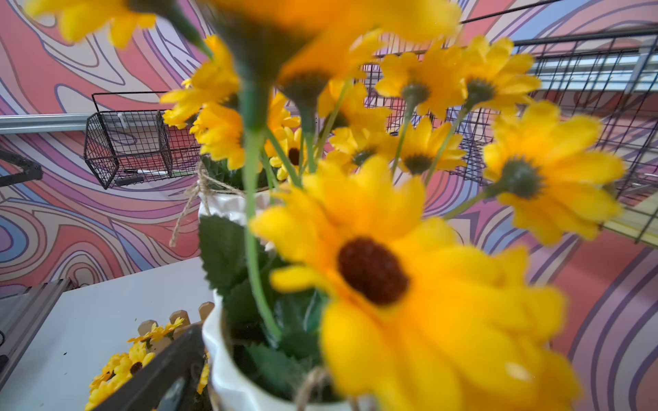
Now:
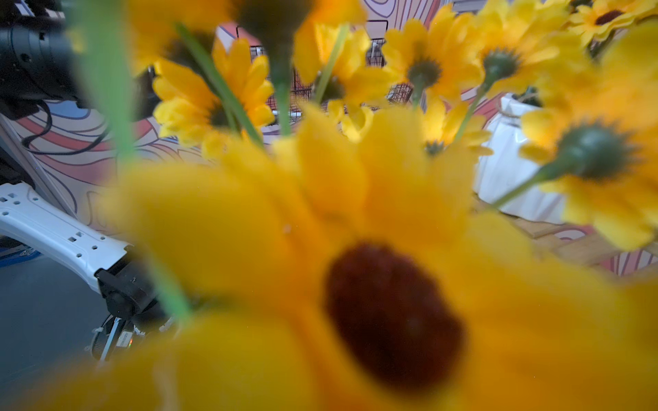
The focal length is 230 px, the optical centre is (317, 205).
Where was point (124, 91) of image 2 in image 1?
moved
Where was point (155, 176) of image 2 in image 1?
moved
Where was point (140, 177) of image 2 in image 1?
moved
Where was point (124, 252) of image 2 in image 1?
out of view
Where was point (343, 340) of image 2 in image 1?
moved
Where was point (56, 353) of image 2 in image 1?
out of view
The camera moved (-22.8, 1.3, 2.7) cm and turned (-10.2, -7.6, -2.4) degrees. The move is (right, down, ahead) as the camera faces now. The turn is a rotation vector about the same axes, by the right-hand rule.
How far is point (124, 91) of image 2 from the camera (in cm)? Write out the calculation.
Match in image 1: it moved, so can't triangulate
Estimated depth ≈ 4.2 cm
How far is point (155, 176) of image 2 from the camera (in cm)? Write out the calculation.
Match in image 1: it moved, so can't triangulate
Estimated depth ≈ 4.1 cm
